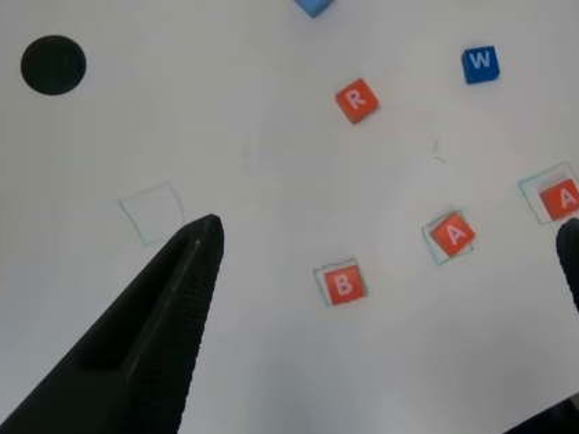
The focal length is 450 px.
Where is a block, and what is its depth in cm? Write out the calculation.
Location: (355, 98)
Edges: (347, 86), (366, 115)
Size in pixels = √((366 - 347)² + (115 - 86)²) = 35 px
Real size ≈ 3.3 cm
Depth = focal length · real size / size in pixels = 450 · 3.3 / 35 = 42.4 cm
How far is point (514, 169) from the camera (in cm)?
44.1
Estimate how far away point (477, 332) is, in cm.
42.4
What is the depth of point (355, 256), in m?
0.422
